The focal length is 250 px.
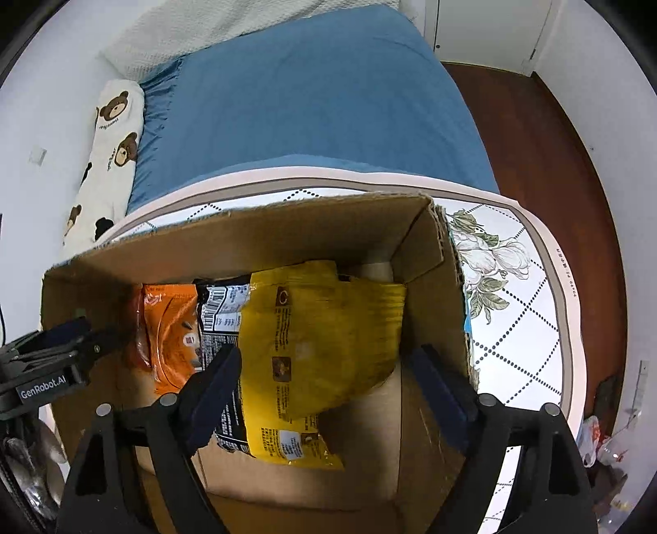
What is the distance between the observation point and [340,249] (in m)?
0.164

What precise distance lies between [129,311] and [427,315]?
275 mm

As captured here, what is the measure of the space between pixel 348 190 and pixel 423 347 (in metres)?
0.188

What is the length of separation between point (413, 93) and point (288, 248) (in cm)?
72.0

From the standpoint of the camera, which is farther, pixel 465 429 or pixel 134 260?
pixel 134 260

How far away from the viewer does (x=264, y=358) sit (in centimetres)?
16.3

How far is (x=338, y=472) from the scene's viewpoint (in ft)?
0.581

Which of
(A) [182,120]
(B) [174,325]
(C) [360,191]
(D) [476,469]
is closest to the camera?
(D) [476,469]

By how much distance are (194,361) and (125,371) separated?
13.1 centimetres

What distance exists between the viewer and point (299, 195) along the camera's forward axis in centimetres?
24.1

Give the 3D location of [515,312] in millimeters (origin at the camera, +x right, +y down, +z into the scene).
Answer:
(170, 31, 182)

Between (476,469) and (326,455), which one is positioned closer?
(476,469)

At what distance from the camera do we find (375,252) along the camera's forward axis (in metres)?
0.175

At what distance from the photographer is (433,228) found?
0.341 ft

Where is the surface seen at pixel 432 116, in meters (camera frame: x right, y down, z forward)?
(0.288, -0.444, 0.547)

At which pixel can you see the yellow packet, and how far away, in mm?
[320, 353], 157 mm

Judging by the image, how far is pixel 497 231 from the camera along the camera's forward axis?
22.2cm

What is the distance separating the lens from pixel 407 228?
0.441 feet
